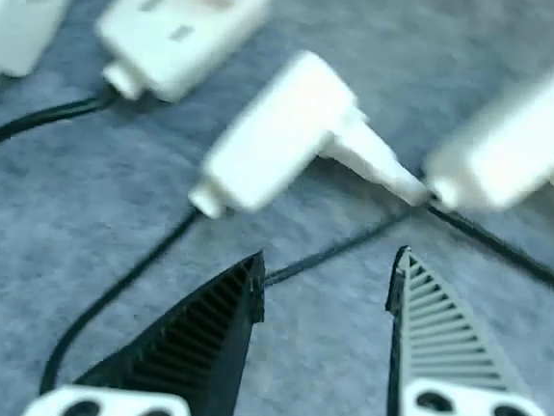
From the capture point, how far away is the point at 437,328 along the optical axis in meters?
0.093

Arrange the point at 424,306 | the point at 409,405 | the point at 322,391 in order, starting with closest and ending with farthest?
the point at 409,405, the point at 424,306, the point at 322,391

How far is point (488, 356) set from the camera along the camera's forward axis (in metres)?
0.086

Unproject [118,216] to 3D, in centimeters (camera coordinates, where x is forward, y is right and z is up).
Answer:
(15.2, -5.4, -0.3)

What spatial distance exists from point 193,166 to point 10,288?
74 mm

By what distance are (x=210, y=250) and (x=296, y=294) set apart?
0.112 ft

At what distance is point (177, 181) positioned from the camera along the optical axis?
15.3cm

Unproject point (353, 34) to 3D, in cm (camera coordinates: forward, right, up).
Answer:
(15.6, 2.7, 6.2)

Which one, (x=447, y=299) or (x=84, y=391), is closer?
(x=84, y=391)

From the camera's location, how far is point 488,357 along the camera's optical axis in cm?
8.5

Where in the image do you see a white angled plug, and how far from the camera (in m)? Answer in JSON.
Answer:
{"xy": [277, 135], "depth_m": 0.126}

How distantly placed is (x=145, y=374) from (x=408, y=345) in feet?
0.172

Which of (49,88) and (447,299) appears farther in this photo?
(49,88)

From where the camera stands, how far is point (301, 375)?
154mm

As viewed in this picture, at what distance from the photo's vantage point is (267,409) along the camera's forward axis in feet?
0.504

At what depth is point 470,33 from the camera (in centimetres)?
15.8

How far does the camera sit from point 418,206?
6.00 inches

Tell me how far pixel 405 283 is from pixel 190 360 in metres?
0.054
